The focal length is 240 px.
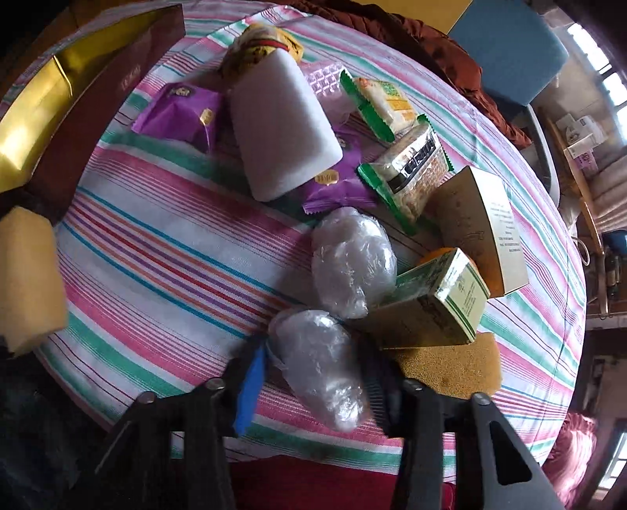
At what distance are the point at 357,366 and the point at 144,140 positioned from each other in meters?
0.211

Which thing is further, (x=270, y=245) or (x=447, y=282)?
(x=270, y=245)

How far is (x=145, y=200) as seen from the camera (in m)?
0.125

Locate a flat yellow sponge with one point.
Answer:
(451, 365)

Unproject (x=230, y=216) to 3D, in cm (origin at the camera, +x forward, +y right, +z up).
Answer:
(13.8, -5.0, 3.5)

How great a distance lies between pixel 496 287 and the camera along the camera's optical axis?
0.124m

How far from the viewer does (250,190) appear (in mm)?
143

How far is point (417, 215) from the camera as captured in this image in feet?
0.510

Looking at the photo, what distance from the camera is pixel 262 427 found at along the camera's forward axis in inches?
4.84

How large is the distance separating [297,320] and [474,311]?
8.4 cm

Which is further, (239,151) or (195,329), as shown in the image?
(239,151)

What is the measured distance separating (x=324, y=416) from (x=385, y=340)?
0.169 ft

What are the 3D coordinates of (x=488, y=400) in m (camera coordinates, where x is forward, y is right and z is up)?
(0.063, 0.065, -0.046)

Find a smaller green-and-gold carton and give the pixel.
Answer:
(439,306)

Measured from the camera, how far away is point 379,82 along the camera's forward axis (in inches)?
5.71

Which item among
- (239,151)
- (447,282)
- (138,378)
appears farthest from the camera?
(239,151)

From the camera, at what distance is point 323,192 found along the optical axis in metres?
0.136

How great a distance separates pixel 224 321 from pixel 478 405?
0.426 feet

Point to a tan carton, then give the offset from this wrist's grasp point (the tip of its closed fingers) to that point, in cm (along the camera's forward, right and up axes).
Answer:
(478, 232), offset (0.3, 11.1, 6.5)

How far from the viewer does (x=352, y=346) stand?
4.56 inches

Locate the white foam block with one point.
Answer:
(282, 133)
